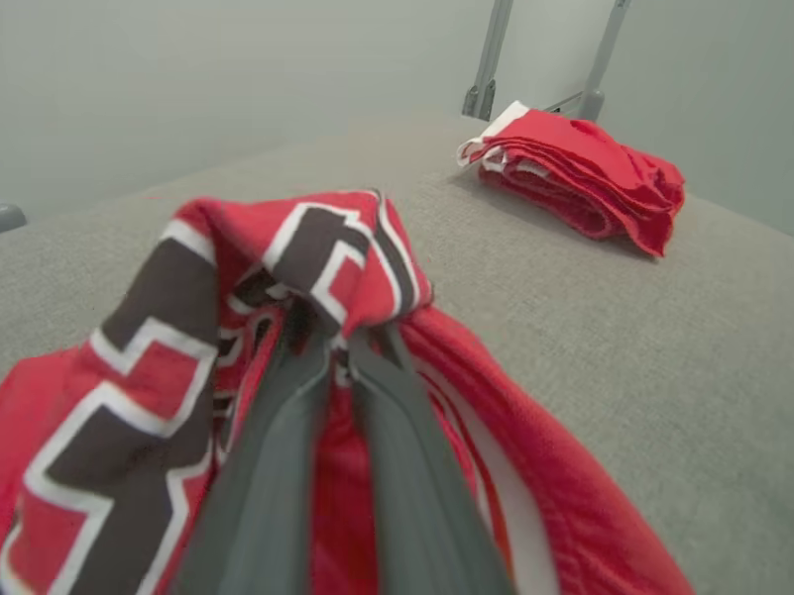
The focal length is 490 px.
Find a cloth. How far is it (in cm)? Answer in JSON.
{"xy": [610, 187], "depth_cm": 32.5}
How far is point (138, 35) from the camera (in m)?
0.59
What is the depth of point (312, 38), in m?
0.78
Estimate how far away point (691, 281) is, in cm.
31.5
